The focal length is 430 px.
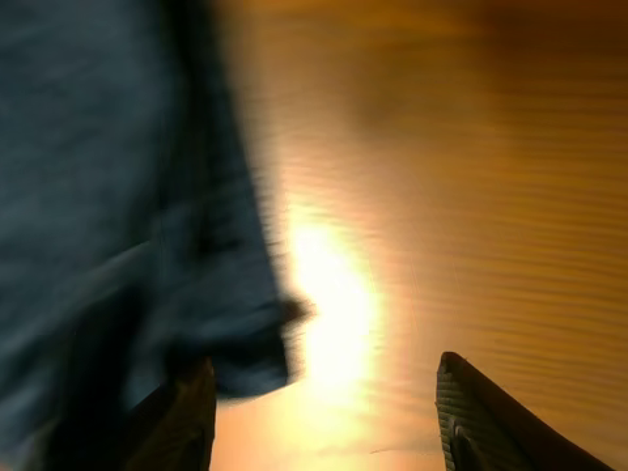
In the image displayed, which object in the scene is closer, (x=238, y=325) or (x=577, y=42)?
(x=577, y=42)

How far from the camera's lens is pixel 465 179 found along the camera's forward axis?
14.9cm

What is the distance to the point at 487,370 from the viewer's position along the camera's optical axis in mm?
182

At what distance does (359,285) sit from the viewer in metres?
0.175

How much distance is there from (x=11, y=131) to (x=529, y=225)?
203 millimetres

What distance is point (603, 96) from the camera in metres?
0.130

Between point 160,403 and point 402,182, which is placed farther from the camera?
point 402,182

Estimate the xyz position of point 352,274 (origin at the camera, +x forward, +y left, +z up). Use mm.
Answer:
(173, -16, -16)

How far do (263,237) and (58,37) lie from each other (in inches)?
4.03

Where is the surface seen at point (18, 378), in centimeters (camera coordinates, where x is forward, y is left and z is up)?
(23.1, 15.9, -7.7)

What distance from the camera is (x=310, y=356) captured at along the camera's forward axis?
0.195 m

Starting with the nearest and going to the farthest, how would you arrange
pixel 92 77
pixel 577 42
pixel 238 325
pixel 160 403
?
1. pixel 160 403
2. pixel 577 42
3. pixel 92 77
4. pixel 238 325

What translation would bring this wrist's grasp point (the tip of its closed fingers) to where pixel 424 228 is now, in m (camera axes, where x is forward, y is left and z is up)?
(0.065, -0.040, 0.037)

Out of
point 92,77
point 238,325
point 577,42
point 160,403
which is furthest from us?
point 238,325

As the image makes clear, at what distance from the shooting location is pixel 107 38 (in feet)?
0.487

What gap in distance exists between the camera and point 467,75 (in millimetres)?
135

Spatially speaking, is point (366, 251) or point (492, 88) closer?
point (492, 88)

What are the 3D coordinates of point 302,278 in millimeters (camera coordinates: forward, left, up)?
(178, 4, -18)

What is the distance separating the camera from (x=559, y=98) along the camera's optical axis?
5.23 inches

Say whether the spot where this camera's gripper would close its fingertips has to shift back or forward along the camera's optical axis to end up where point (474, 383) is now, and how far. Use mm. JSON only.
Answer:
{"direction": "back", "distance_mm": 19}

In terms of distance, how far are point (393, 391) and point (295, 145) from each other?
0.122 m

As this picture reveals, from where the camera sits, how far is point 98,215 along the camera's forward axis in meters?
0.181

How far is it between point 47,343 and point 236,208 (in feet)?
0.433

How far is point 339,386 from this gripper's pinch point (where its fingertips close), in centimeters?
11.2

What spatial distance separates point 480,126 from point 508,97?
1.2 centimetres

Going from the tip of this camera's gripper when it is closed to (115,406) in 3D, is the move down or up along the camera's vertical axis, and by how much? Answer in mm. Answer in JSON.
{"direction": "down", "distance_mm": 56}

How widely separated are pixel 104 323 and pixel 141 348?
0.021m
